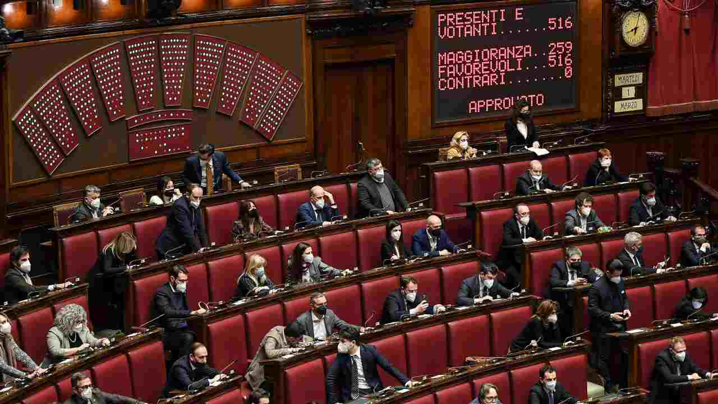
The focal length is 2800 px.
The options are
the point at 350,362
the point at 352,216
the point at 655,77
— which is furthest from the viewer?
the point at 655,77

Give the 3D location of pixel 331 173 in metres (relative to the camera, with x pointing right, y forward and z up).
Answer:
(-0.19, 20.00, 0.20)

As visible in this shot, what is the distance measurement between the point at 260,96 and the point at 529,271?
2991mm

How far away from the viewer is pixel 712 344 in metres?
15.8

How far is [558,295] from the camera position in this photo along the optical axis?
658 inches

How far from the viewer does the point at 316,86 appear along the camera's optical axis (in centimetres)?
1972

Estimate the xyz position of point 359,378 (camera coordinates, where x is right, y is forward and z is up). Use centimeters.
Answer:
(0, 1412, -89)

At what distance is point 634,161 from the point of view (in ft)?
73.0

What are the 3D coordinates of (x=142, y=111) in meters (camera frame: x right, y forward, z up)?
(-1.39, 17.94, 0.58)

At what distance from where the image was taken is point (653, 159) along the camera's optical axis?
2091cm

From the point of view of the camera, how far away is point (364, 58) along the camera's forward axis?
65.8 ft

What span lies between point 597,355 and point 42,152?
3.55 metres

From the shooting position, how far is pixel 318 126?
19.8 m

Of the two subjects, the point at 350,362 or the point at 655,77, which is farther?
the point at 655,77

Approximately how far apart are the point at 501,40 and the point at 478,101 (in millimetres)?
493

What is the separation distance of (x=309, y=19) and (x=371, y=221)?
8.69ft

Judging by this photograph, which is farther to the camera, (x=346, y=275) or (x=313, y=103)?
(x=313, y=103)

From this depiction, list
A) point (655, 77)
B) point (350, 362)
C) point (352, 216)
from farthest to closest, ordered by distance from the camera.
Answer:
point (655, 77), point (352, 216), point (350, 362)

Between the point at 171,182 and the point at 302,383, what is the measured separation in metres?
3.62

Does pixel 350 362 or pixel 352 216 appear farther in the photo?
pixel 352 216

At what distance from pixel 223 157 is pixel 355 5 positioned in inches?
96.6

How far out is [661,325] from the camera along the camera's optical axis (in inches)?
627

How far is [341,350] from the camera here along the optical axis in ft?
45.7
